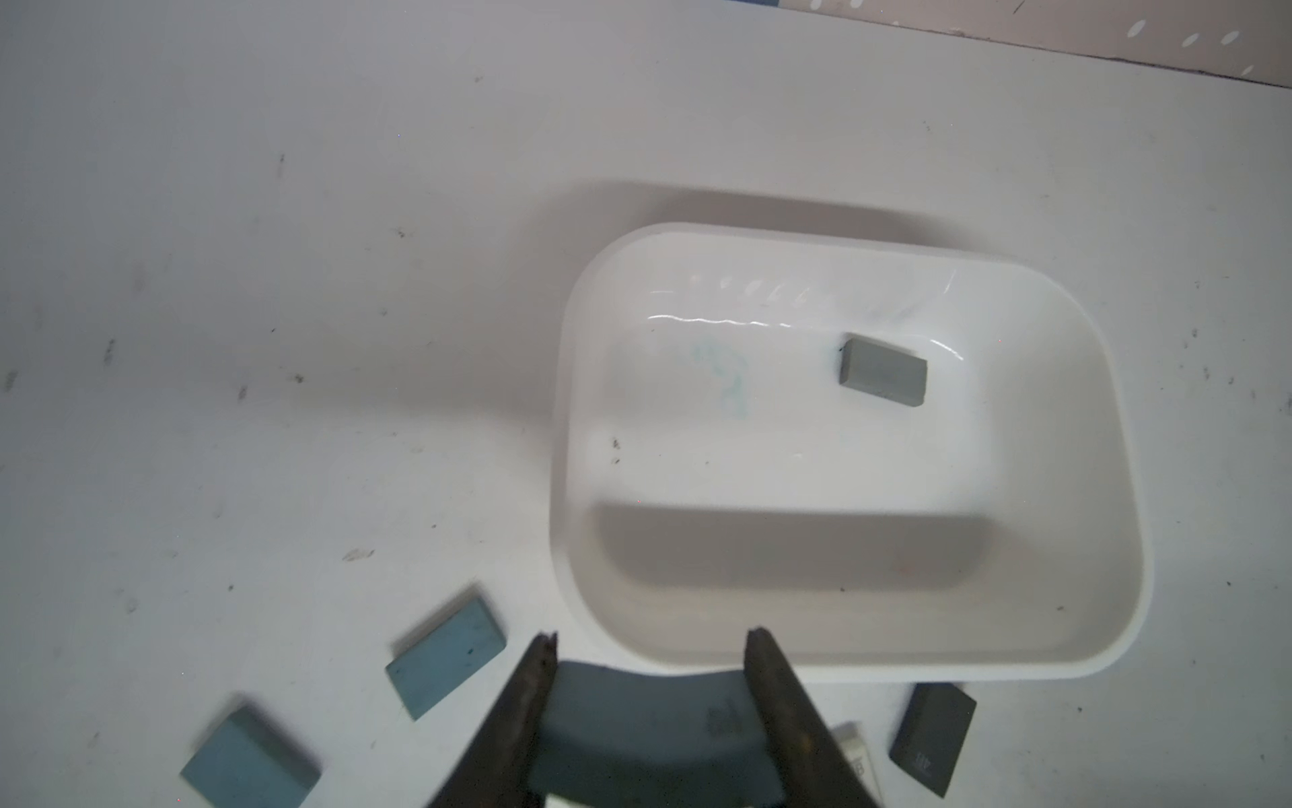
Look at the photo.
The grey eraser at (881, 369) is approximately 1 inch in width.
